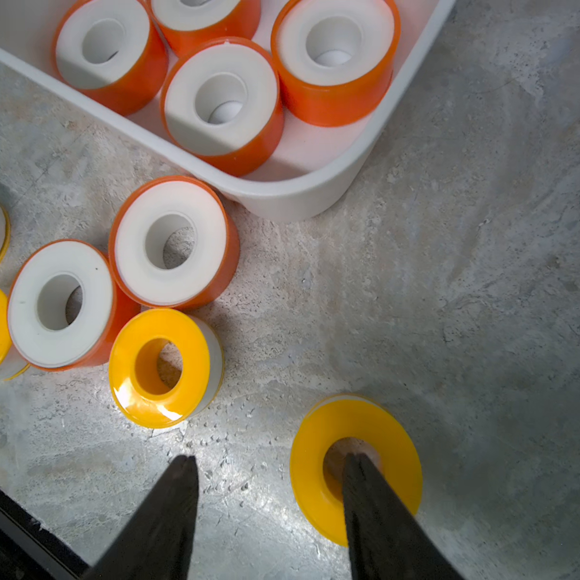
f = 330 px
Q: Which way do we move the yellow sealing tape roll located at column 345, row 415 to line it up with the gripper, right or left in the photo?
A: left
Q: Compared with the yellow sealing tape roll located at column 345, row 415, is the white storage box located at column 300, row 182 down or up in the picture?
A: up
Q: If we want the gripper closer to the white storage box located at column 300, row 182, do we nudge it right or left?
A: right
Q: Does moving the gripper forward 8.8 cm result in the fingertips passing the yellow sealing tape roll located at column 345, row 415? True or false?
A: True
